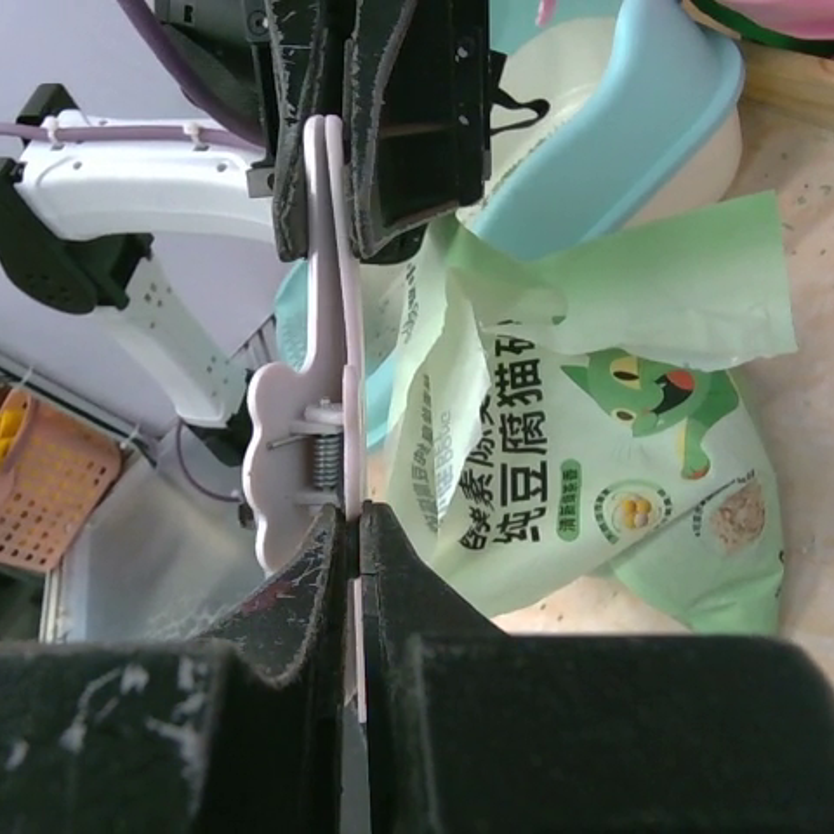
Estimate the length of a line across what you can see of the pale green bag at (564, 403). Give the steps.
Real size ≈ 19.3 cm
Edges: (394, 394), (750, 414)
Apparent size = √((750 - 394)² + (414 - 394)²) = 357 px
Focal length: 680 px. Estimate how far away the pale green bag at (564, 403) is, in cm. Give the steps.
Depth = focal length · real size / apparent size = 680 · 19.3 / 357 = 36.8 cm
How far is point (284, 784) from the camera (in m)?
0.049
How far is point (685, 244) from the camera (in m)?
0.348
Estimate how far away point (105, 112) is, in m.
0.780
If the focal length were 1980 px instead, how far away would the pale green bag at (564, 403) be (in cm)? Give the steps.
Depth = focal length · real size / apparent size = 1980 · 19.3 / 357 = 107.0 cm
